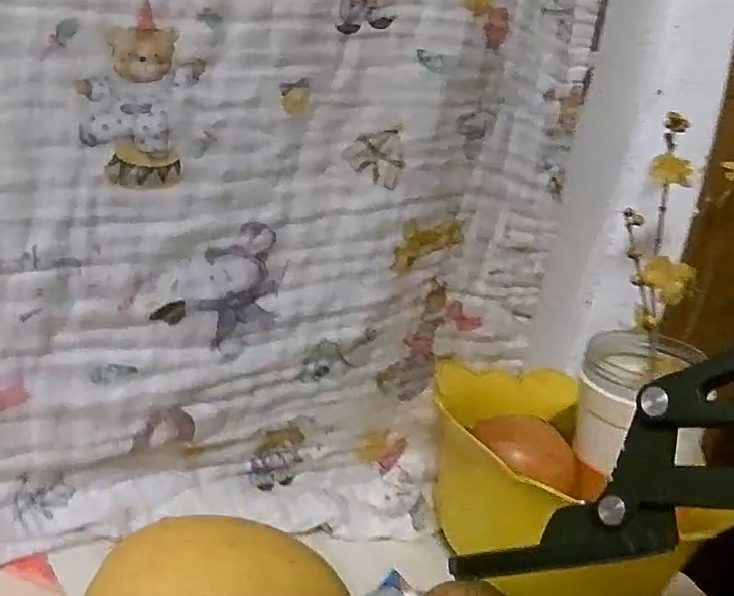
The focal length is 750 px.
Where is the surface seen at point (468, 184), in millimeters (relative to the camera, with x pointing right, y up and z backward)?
(63, 71, -455)

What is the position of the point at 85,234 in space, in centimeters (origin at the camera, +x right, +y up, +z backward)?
(-12.3, 3.1, -31.7)

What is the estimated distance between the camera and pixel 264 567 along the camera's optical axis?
0.446ft

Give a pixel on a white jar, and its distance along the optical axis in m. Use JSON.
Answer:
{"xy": [621, 392], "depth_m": 0.395}

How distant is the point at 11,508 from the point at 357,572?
0.658 ft

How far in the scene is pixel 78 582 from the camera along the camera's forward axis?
0.34 meters

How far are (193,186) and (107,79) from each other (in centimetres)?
6.6

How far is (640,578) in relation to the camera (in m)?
0.40

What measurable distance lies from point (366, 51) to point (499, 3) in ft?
0.34

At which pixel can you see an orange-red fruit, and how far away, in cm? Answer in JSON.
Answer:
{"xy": [525, 453], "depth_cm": 40.6}

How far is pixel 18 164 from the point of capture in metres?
0.29

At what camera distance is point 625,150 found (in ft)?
1.70

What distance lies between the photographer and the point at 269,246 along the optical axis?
0.38 meters

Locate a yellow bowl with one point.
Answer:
(500, 535)

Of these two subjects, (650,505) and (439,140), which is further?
(439,140)

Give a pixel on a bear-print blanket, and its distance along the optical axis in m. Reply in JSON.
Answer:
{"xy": [16, 160], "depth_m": 0.287}

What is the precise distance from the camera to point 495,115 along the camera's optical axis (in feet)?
1.47

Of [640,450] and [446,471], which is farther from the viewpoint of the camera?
[446,471]

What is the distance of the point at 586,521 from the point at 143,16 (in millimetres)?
263

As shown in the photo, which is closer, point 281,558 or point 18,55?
point 281,558

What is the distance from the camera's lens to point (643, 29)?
1.707 ft
